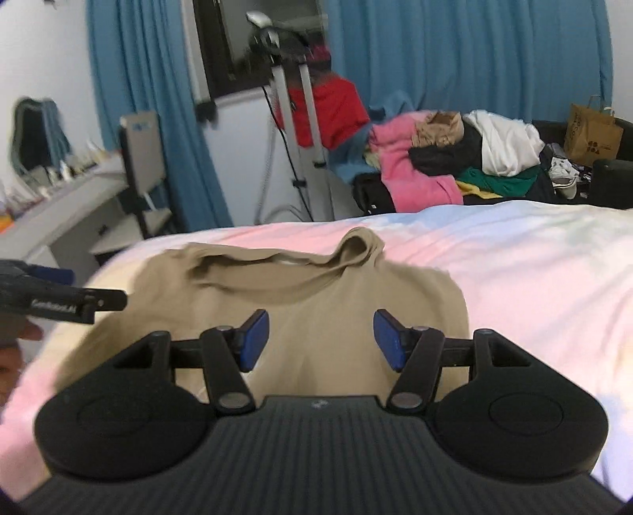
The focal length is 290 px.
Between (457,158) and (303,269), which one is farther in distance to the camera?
(457,158)

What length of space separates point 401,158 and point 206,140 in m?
1.047

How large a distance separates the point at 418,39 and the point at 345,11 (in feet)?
1.105

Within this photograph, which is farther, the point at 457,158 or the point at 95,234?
the point at 95,234

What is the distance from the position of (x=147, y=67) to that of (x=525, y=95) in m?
1.925

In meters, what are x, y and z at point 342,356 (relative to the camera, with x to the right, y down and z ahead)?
(0.018, 0.094, 0.234)

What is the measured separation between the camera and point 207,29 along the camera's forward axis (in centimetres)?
122.4

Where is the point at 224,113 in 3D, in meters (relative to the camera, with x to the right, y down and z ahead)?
(-0.501, -0.688, 1.362)

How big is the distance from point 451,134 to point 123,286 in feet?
3.268

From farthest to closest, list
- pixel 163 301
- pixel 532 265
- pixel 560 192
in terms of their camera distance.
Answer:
pixel 560 192
pixel 163 301
pixel 532 265

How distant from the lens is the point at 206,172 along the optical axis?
4.853 ft

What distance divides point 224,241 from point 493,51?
54.40 inches

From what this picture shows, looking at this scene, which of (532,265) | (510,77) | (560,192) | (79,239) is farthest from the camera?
(79,239)

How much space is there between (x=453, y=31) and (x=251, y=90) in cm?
102.8

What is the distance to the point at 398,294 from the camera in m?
0.255

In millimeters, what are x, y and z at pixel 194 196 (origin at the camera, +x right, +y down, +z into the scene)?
(-695, -270, 1497)

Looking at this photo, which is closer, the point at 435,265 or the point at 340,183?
the point at 435,265

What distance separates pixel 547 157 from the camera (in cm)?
76.5

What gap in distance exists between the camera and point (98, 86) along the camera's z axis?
3.919ft

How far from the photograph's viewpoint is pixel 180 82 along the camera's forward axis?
1.184 meters

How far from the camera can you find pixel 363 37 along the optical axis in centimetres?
102.7

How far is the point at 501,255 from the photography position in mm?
309

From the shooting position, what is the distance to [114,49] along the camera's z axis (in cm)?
107.9
